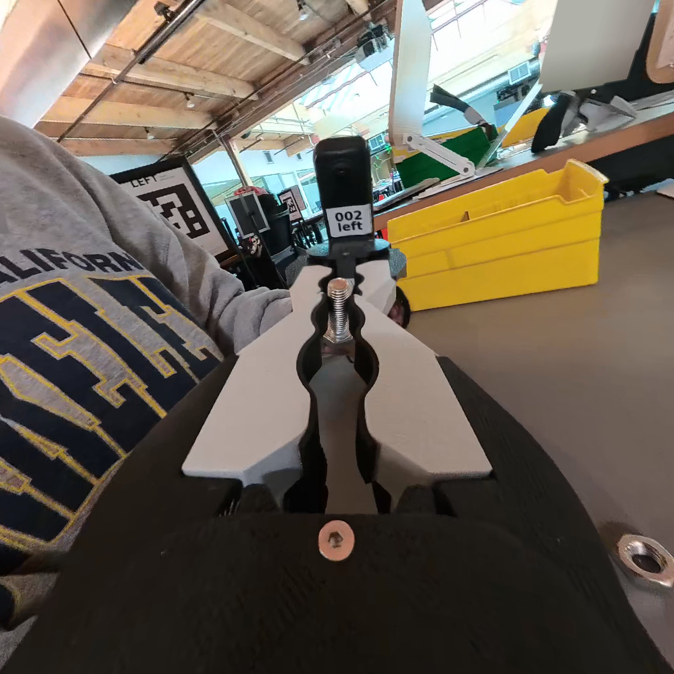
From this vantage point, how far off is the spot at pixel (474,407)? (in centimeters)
7.9
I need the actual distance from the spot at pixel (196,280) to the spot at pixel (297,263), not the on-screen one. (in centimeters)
22.6
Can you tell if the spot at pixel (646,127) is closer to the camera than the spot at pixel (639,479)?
No.
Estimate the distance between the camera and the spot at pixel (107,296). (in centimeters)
27.2
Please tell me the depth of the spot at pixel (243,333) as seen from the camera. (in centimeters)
40.1
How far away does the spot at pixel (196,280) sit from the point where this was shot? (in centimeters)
42.1
